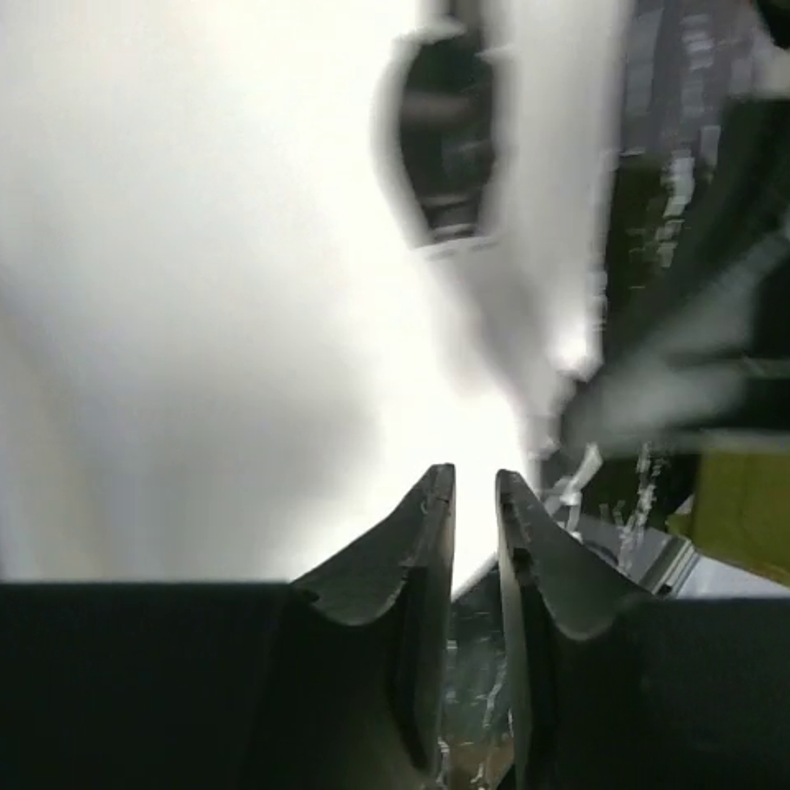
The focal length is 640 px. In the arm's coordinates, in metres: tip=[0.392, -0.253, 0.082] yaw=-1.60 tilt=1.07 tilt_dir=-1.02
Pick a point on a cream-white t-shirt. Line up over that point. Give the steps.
Cream-white t-shirt: pixel (201, 297)
Spot straight below the gripper: (360, 447)
Offset right in the image: about -0.038 m
Offset up in the image: about 0.046 m
Image right, in the arm's axes = (cos(yaw), sin(yaw)) = (cos(-1.60), sin(-1.60)) = (-0.029, -1.000)
Image up, in the arm's axes = (-sin(yaw), cos(yaw)) = (1.000, -0.029)
Move = offset right * image right + offset up * image up = -0.038 * (-0.029, -1.000) + 0.046 * (1.000, -0.029) = (0.047, 0.037) m
Target = tip + move = (0.392, -0.253) + (0.047, 0.037) = (0.439, -0.216) m
Length of the move = sqrt(0.047^2 + 0.037^2) = 0.060 m
Already lined up (within 0.02 m)? 0.060 >= 0.02, so no
